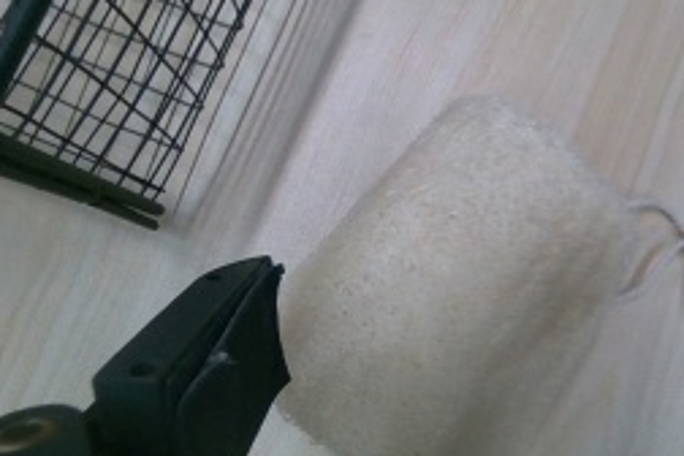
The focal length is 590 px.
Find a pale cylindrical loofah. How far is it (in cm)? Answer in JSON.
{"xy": [449, 297], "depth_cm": 11.2}
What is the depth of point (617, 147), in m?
0.177
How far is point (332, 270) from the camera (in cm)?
11.9
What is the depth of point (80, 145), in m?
0.166
